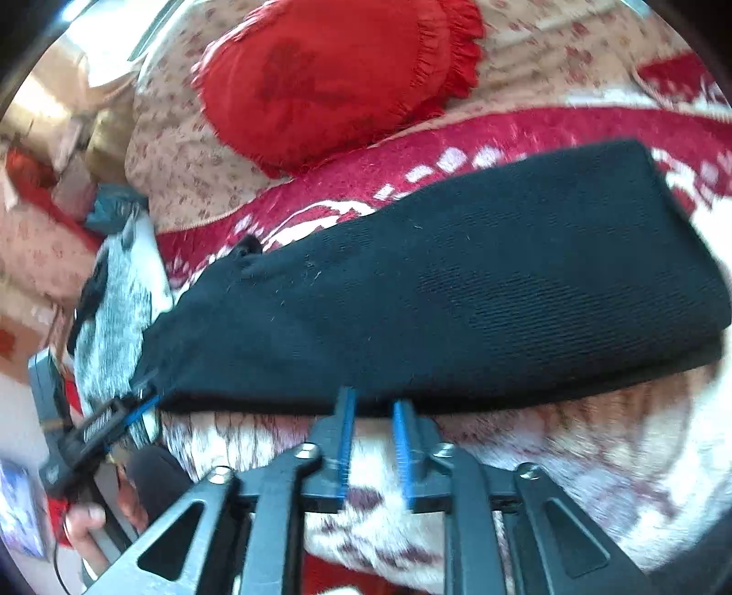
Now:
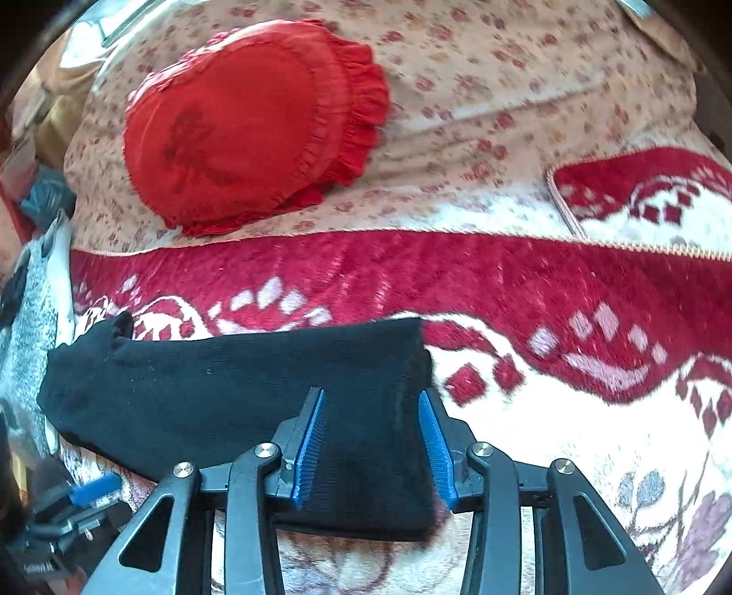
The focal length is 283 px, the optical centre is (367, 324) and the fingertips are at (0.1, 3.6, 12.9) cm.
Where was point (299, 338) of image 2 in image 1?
[531, 164]
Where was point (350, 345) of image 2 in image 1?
[591, 159]
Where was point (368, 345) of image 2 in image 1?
[608, 156]
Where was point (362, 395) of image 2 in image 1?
[627, 191]
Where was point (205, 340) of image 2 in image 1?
[394, 204]
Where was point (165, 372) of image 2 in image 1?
[334, 259]
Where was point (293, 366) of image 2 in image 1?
[538, 186]
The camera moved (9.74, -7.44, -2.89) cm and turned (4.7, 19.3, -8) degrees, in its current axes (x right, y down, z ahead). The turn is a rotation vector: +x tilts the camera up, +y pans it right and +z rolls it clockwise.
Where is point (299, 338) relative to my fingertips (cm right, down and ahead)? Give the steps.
In image 1: (531, 164)
Lens distortion: too large to triangulate
Depth ~ 16.9 cm
Right of the camera = (x - centre x) * depth / focal length = (299 - 367) * 16.9 / 283 = -4.1 cm
Down from the camera = (y - centre y) * depth / focal length = (338 - 324) * 16.9 / 283 = 0.8 cm
Offset = (right, down, depth) - fingertips = (-4.1, 0.8, 16.9) - (0.1, 3.6, 12.9) = (-4.2, -2.8, 4.0) cm
Between the fingers? no
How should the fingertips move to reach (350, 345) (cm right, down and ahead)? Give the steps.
In image 1: (591, 159)
Lens distortion: too large to triangulate
Depth ~ 15.9 cm
Right of the camera = (x - centre x) * depth / focal length = (350 - 367) * 15.9 / 283 = -1.0 cm
Down from the camera = (y - centre y) * depth / focal length = (345 - 324) * 15.9 / 283 = 1.2 cm
Offset = (right, down, depth) - fingertips = (-1.0, 1.2, 15.9) - (0.1, 3.6, 12.9) = (-1.1, -2.4, 3.0) cm
Between the fingers? no
